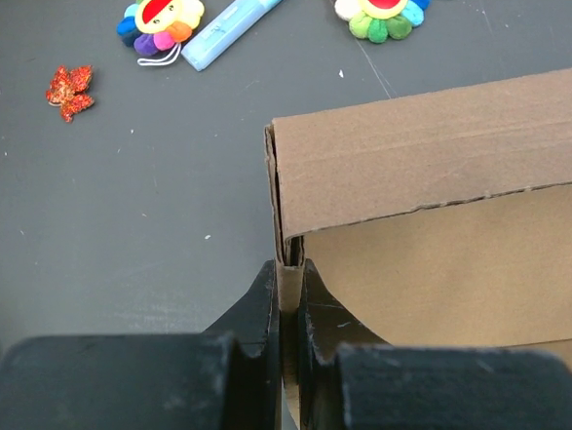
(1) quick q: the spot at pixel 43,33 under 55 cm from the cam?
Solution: Yes.
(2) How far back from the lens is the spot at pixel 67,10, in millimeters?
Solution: 332 mm.
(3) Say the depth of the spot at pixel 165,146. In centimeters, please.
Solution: About 29.2 cm from the camera.
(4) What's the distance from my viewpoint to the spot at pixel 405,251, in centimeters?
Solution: About 18.1 cm.
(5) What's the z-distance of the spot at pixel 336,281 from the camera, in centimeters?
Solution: Roughly 18.4 cm from the viewpoint.
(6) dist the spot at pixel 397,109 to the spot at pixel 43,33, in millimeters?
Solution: Approximately 343 mm.
